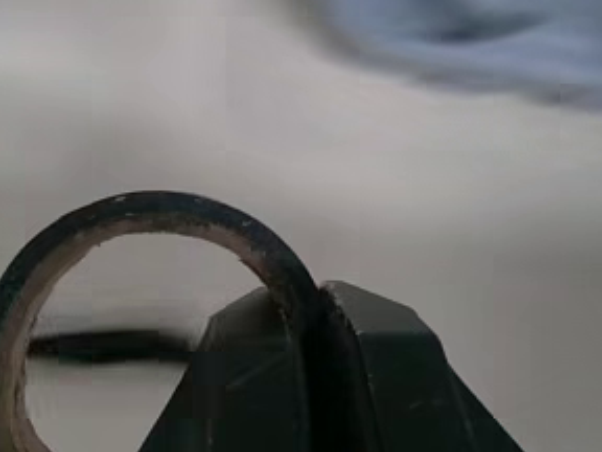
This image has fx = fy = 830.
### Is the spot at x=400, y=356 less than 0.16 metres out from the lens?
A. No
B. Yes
B

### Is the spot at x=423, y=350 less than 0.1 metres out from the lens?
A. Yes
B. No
A

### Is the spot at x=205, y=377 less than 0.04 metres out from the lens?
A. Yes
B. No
B

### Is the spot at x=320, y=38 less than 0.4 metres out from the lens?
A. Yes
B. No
A

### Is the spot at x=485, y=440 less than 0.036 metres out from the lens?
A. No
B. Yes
A

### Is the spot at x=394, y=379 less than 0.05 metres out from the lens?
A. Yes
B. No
B

